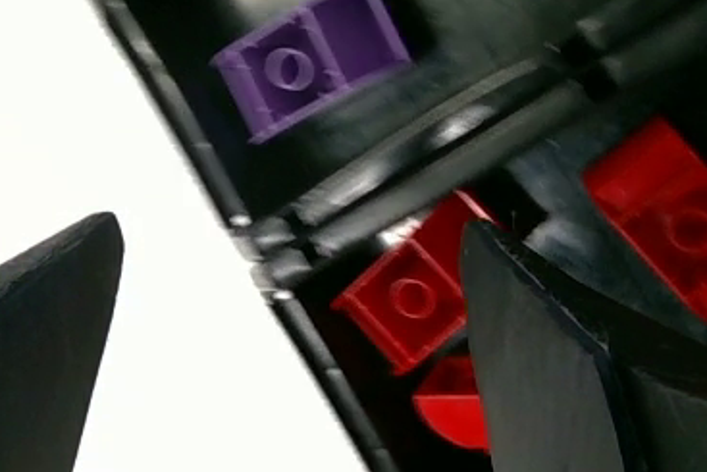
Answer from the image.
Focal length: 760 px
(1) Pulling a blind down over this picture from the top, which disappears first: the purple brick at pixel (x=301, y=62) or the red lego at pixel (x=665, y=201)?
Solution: the purple brick
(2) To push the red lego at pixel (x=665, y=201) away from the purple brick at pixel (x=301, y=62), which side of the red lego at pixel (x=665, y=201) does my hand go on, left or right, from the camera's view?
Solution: left
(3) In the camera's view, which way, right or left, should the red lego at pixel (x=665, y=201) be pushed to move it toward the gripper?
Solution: left
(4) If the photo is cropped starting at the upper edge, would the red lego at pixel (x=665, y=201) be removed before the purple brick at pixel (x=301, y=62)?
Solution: no
